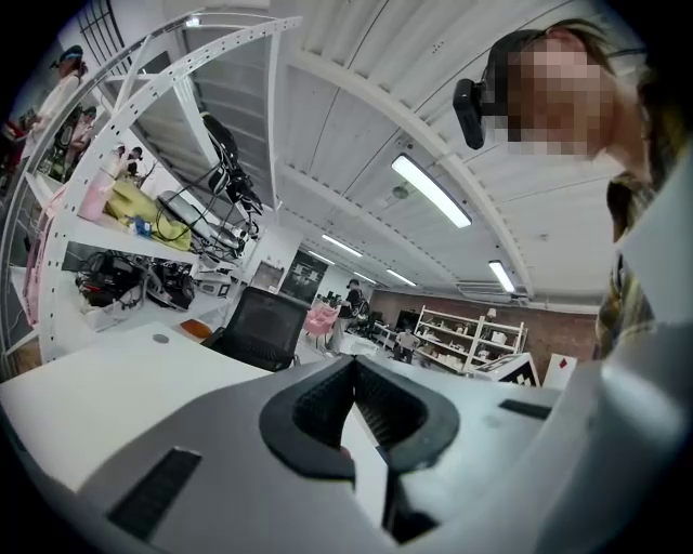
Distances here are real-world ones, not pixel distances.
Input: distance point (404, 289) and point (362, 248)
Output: 81.2 in.
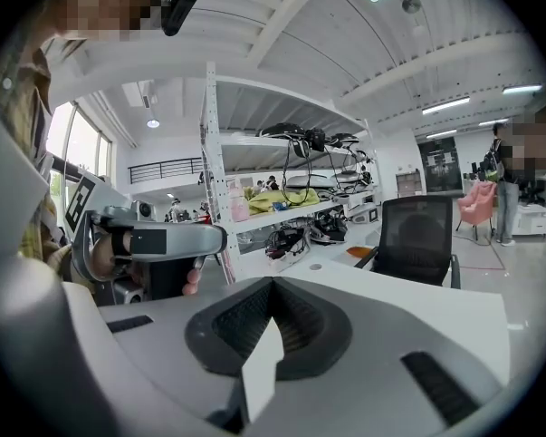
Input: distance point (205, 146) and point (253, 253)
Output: 40.6 in.
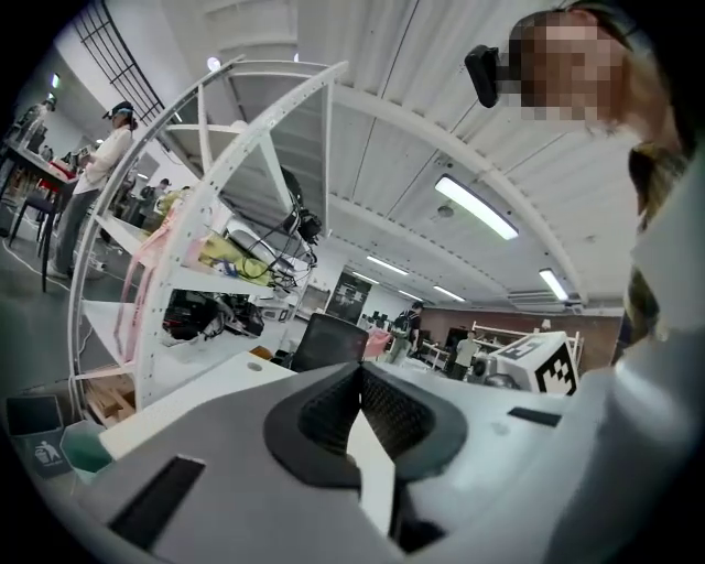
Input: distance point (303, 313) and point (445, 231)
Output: 168.6 in.
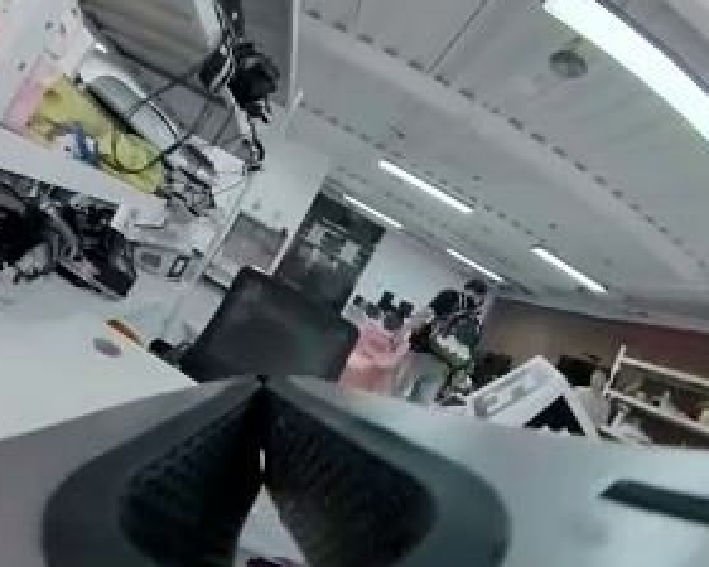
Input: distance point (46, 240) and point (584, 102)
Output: 120.3 in.
